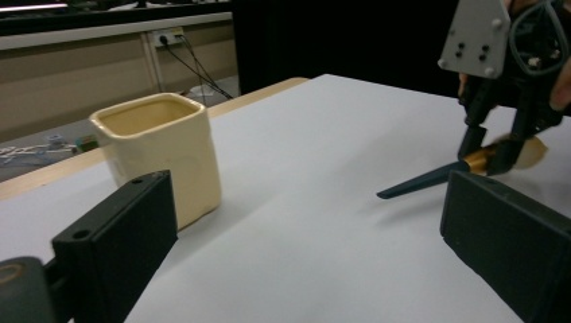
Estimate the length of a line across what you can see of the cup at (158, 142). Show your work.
True span ≈ 13.0 cm
Endpoints: (142, 98), (190, 224)
Apparent span = sqrt((190 - 142)^2 + (224 - 98)^2) = 135 px
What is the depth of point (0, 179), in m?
1.612
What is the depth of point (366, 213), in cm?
29.4
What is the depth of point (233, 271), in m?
0.238
